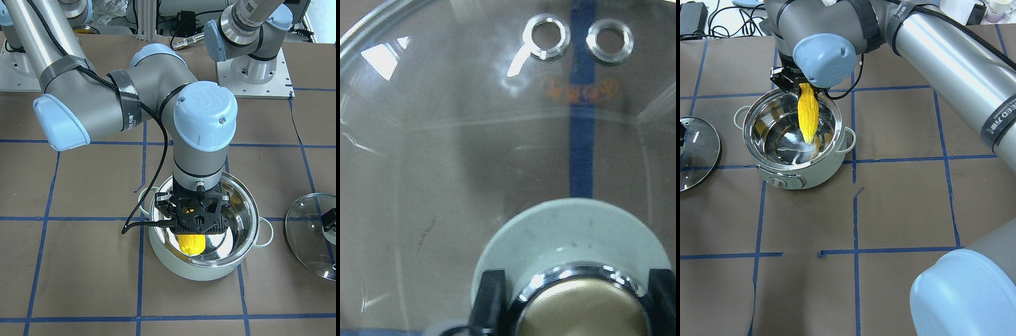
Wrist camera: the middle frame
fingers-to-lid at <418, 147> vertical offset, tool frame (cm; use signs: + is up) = +4.6
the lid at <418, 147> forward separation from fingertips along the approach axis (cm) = 4.4
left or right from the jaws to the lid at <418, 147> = left
